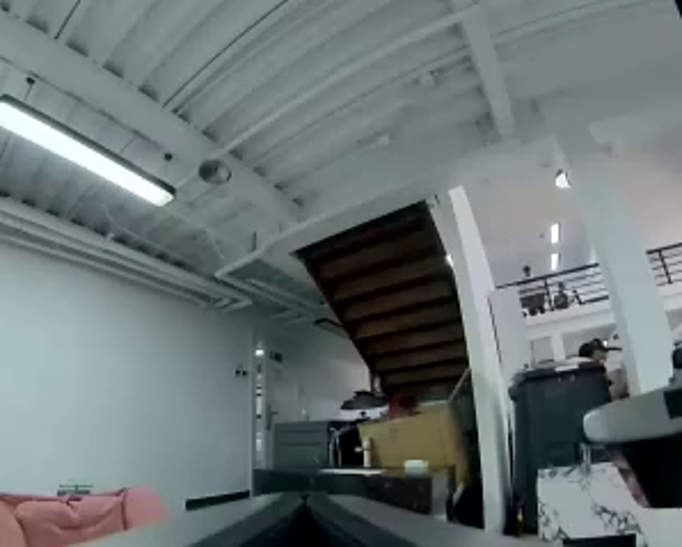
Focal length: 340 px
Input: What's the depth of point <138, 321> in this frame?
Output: roughly 2.94 m
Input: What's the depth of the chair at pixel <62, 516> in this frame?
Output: roughly 0.66 m
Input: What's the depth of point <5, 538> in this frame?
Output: roughly 0.46 m
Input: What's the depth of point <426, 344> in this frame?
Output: roughly 3.59 m
